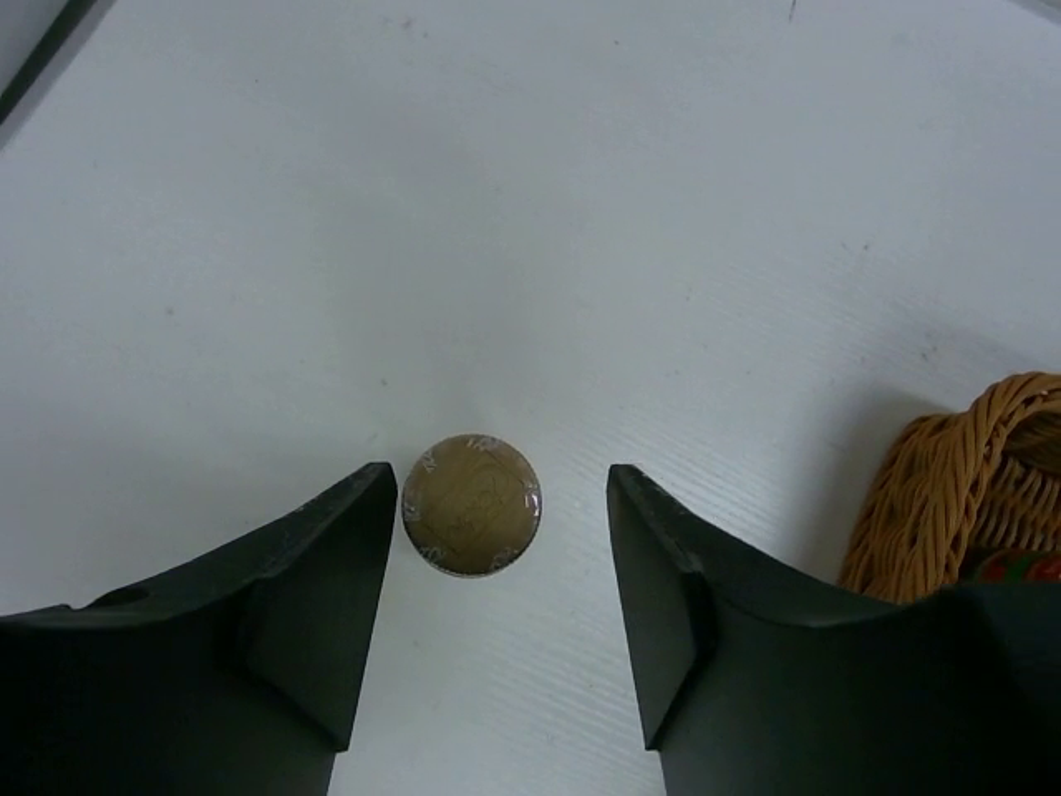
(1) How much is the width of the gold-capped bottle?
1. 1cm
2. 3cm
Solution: 2. 3cm
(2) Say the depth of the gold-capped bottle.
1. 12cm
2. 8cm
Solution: 1. 12cm
